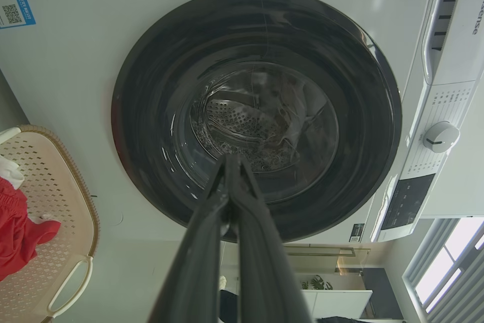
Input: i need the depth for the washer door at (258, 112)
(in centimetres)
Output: 46.6 centimetres
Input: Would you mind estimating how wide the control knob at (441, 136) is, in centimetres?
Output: 5.2 centimetres
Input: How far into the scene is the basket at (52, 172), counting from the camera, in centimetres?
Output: 43.9 centimetres
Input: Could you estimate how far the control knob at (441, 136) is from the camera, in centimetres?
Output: 41.9 centimetres
